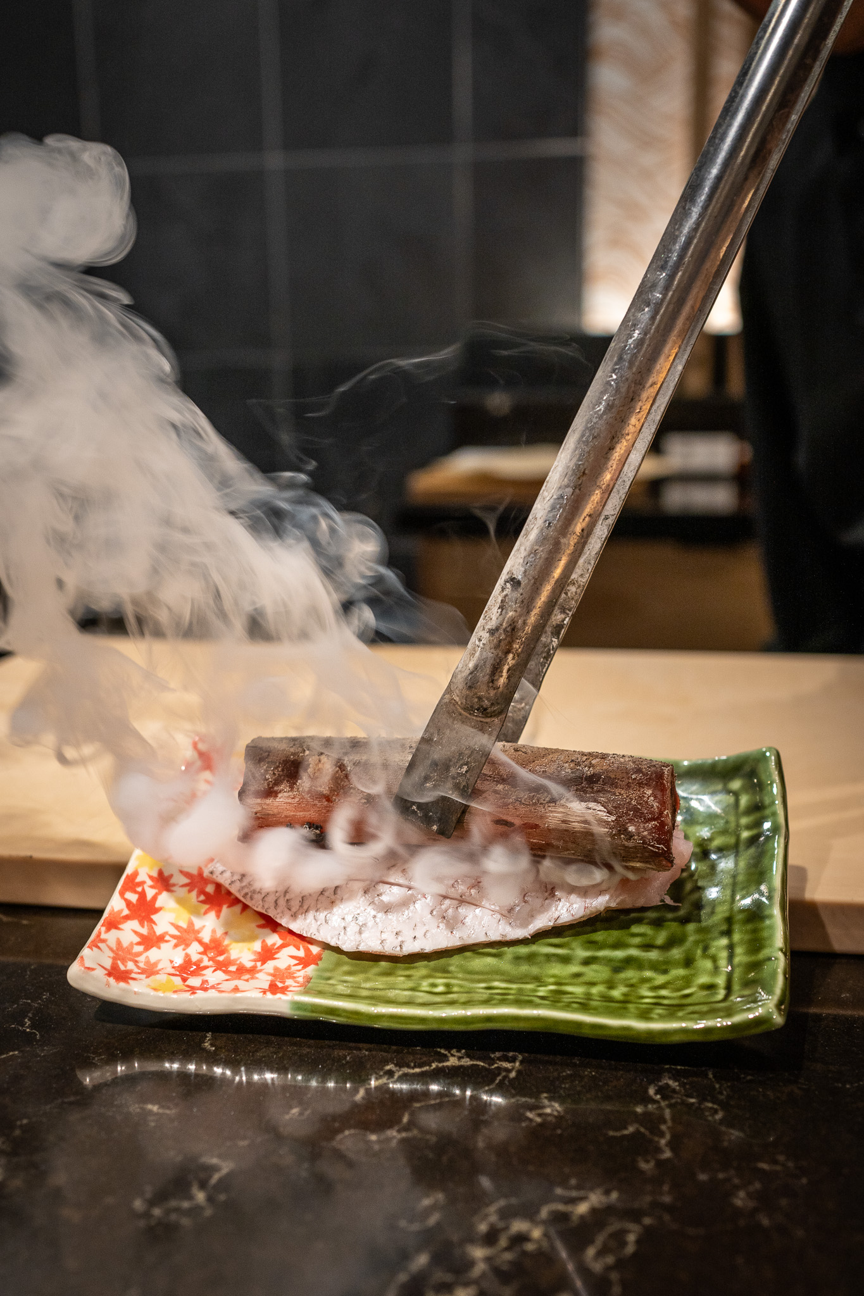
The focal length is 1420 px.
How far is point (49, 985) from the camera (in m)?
0.438
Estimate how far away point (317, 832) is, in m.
0.441
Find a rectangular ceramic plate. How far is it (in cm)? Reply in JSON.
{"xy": [494, 981], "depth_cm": 41.0}
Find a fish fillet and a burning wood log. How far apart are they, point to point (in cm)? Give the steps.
Fish fillet: pixel (451, 911), depth ≈ 43.0 cm
Burning wood log: pixel (500, 800), depth ≈ 42.8 cm
Gap in the image plane ≈ 3.7 cm
Depth gap = 43.0 − 42.8 = 0.2 cm
Total distance = √(gap in the image plane² + depth gap²) = √(3.7² + 0.2²) = 3.7 cm
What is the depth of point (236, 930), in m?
0.440
